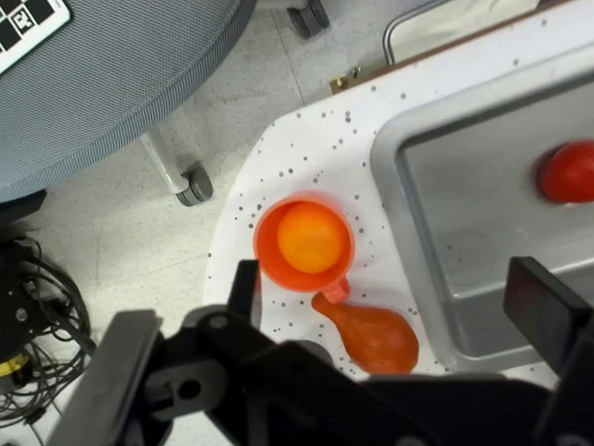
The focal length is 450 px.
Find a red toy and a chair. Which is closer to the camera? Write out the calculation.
Red toy: at (581, 170), depth ≈ 28.6 cm
Chair: at (117, 74), depth ≈ 38.1 cm
Depths: 28.6 < 38.1
Answer: red toy
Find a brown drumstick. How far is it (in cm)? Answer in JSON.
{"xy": [380, 341], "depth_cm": 27.0}
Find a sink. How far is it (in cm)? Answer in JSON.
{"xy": [470, 211], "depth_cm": 33.0}
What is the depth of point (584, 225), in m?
0.323
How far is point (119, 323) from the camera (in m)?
0.111
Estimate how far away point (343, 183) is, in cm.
28.9
